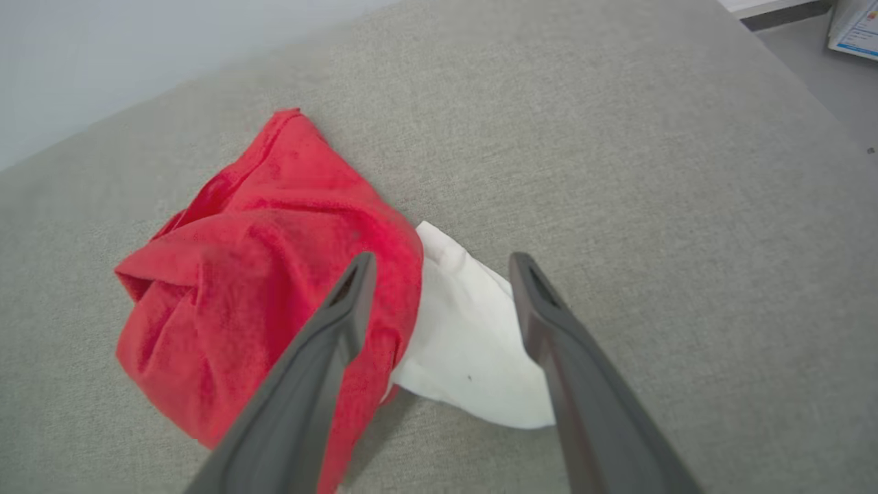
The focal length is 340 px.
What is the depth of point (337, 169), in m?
0.226
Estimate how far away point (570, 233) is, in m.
0.189
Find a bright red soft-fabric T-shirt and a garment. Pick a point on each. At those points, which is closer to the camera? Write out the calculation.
Bright red soft-fabric T-shirt: at (230, 278), depth ≈ 13.7 cm
Garment: at (468, 368), depth ≈ 16.7 cm
Compare the depths: 13.7 < 16.7
Answer: bright red soft-fabric T-shirt
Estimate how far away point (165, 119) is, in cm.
33.3
